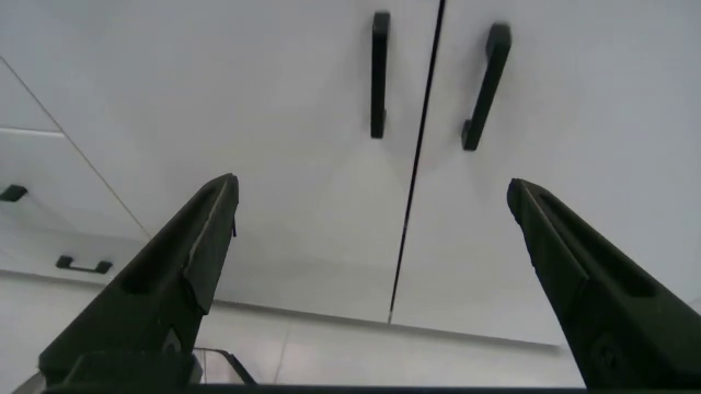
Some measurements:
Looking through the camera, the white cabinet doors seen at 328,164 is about 14.8 inches away.
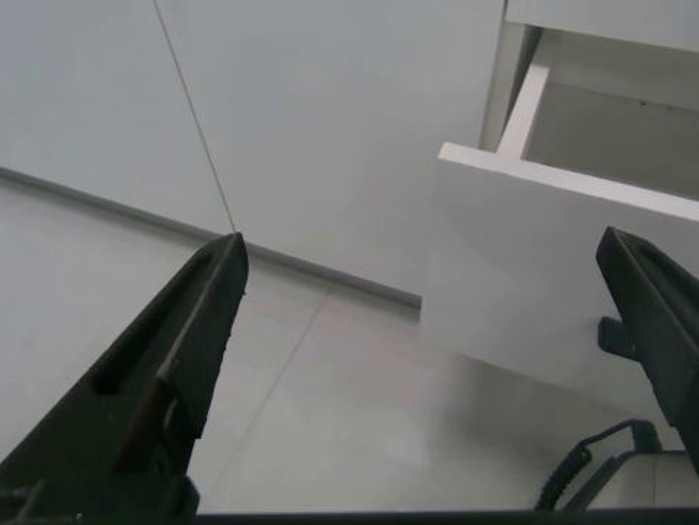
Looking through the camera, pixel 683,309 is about 3.6 inches away.
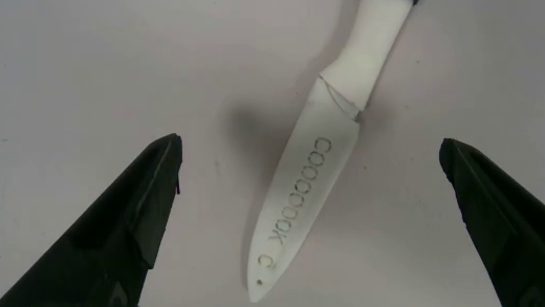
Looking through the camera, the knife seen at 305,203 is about 6.4 inches away.
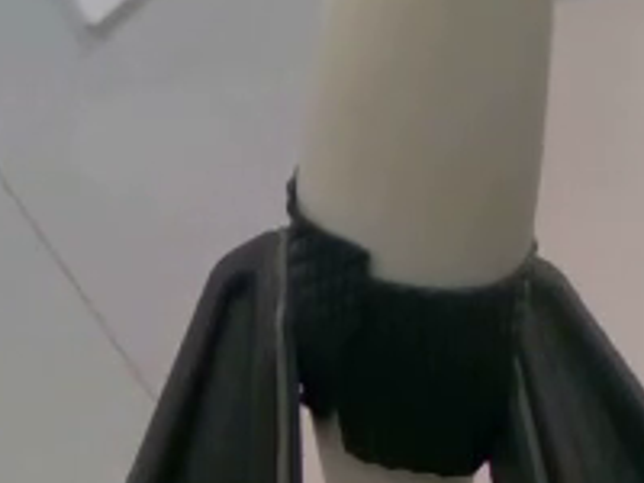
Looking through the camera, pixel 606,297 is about 26.5 inches away.
